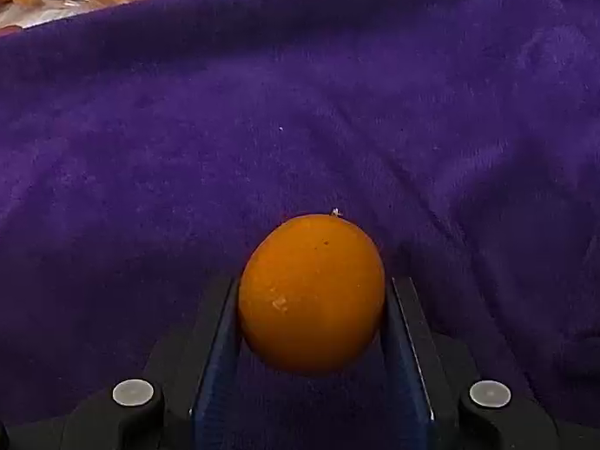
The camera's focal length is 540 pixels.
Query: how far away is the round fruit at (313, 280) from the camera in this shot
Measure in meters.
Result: The depth is 0.102 meters.
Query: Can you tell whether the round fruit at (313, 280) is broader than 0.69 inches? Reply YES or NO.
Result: YES.
